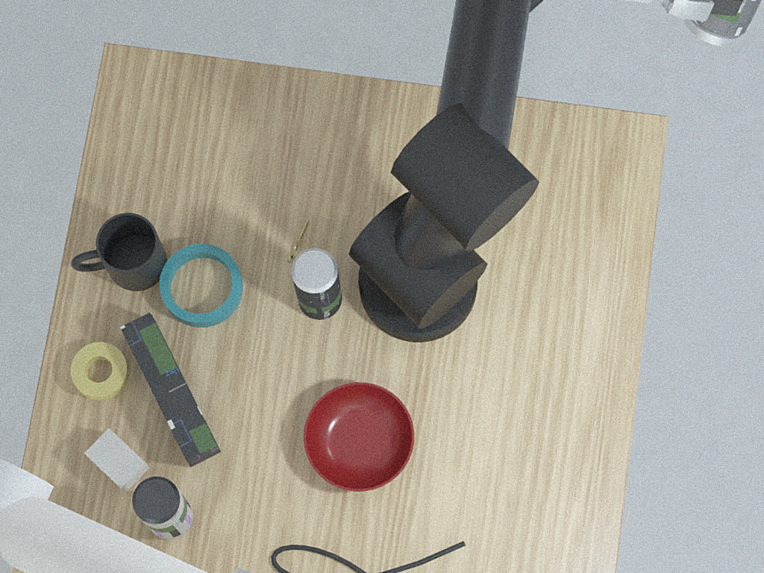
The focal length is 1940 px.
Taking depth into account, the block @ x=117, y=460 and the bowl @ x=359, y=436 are 0.28 m apart.
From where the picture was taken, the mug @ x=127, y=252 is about 2.34 m away.
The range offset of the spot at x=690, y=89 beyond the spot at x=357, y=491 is 1.16 m.
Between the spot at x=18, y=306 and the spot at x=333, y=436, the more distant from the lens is the spot at x=18, y=306.
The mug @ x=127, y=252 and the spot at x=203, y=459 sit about 0.27 m from each other.
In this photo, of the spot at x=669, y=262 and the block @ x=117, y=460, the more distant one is the spot at x=669, y=262.
